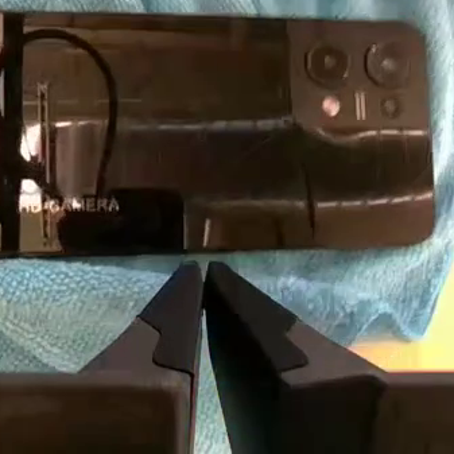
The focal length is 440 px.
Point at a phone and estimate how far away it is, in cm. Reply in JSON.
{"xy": [154, 132], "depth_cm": 12.8}
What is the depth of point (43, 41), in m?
0.12
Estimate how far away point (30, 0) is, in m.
0.13
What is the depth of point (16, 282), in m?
0.12
